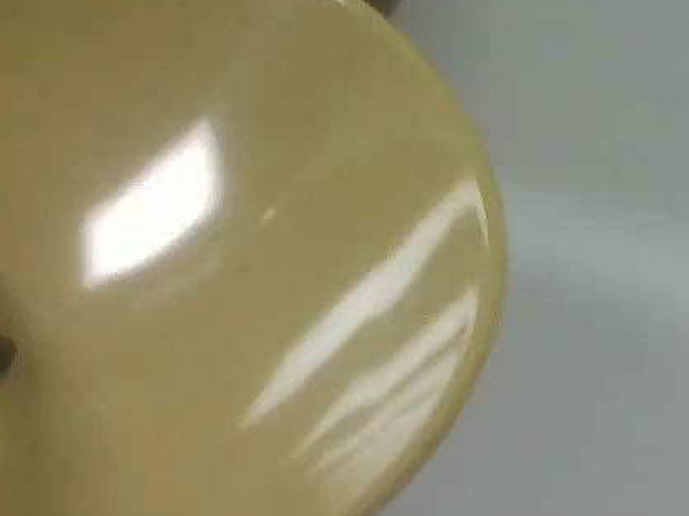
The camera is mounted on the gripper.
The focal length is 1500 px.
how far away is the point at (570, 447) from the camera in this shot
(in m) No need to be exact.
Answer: 0.32 metres
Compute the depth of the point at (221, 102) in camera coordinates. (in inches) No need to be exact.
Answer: 12 inches
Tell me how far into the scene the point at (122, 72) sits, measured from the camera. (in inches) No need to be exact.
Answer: 12 inches
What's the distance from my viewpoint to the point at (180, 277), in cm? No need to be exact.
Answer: 30 centimetres
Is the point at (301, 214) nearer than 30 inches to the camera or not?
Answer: Yes
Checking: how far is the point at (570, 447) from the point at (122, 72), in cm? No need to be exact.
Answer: 12 centimetres
